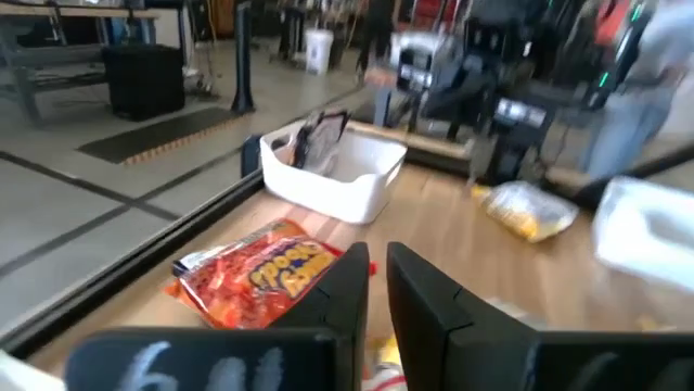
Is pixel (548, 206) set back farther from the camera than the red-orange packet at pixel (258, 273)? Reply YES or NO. YES.
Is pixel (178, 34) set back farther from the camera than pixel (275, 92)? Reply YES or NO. NO.
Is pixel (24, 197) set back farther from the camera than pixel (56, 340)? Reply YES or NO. YES.
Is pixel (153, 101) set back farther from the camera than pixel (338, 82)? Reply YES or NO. NO.
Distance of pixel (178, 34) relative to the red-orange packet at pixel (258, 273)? 4.27 meters.
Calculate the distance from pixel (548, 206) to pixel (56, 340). 0.60 meters.
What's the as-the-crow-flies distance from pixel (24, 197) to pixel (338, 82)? 4.01 meters.
